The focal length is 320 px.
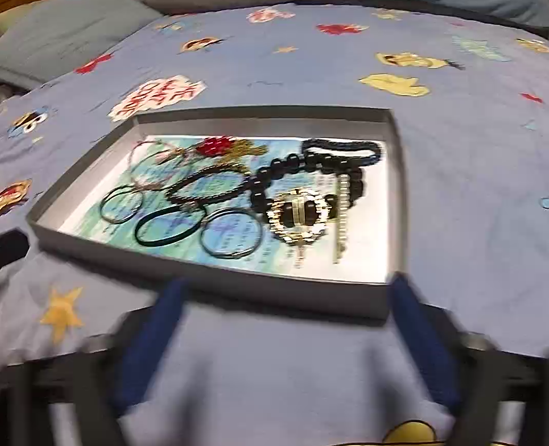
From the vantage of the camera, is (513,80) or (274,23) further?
(274,23)

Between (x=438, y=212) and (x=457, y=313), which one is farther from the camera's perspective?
(x=438, y=212)

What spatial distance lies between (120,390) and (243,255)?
14.6 cm

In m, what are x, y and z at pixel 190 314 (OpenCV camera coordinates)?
(-0.050, 0.055, 0.179)

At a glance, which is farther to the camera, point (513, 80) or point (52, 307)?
point (513, 80)

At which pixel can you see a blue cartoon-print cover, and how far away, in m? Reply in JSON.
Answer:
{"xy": [494, 150], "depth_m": 0.252}

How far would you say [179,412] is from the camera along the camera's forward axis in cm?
14.0

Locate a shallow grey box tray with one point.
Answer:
(396,191)

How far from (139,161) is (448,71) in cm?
47.5

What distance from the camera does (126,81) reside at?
1.758 ft

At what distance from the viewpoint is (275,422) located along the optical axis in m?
0.132

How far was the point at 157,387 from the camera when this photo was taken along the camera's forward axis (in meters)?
0.151

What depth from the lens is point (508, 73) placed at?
1.316 feet

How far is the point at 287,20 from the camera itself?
74.4 cm

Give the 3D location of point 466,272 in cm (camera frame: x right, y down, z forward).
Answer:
(11.9, 3.3, 17.0)

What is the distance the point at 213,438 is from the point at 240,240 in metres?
0.130

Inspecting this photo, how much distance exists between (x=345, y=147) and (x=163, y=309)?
227mm

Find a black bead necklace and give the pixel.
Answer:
(288, 170)

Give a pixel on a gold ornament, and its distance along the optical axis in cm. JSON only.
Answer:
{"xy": [298, 217], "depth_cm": 21.7}

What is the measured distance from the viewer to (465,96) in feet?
1.130

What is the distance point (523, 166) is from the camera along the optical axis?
230 millimetres
